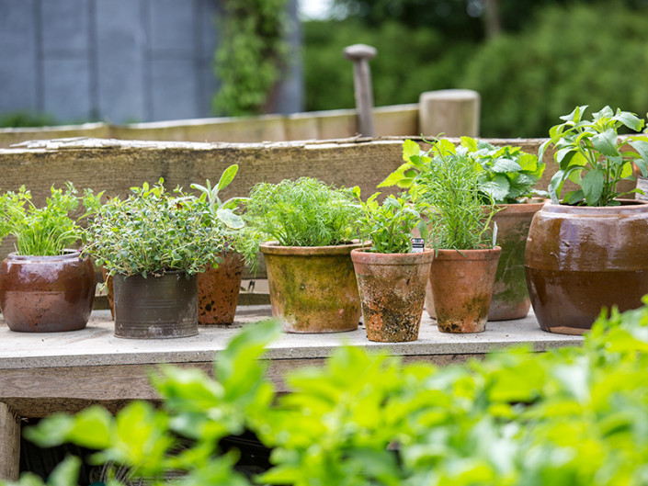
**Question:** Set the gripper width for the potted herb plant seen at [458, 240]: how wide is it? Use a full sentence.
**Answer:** The width across the potted herb plant seen at [458, 240] works out to 11 cm.

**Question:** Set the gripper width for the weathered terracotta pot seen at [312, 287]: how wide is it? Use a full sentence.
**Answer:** The width across the weathered terracotta pot seen at [312, 287] works out to 19 cm.

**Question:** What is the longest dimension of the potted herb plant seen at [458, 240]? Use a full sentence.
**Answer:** The real-world length of the potted herb plant seen at [458, 240] comes to approximately 32 cm.

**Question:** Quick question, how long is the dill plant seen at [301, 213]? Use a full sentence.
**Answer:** The object referred to as the dill plant seen at [301, 213] is roughly 19 cm long.

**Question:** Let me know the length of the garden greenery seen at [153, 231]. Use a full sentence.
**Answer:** Based on the photo, the length of the garden greenery seen at [153, 231] is estimated at 23 cm.

